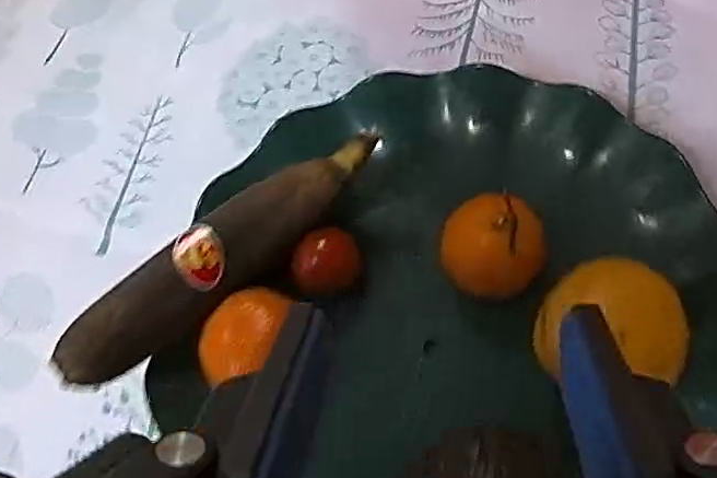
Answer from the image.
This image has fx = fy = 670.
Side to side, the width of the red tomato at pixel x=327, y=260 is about 0.029 metres.
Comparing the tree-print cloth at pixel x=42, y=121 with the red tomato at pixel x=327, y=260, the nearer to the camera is the red tomato.
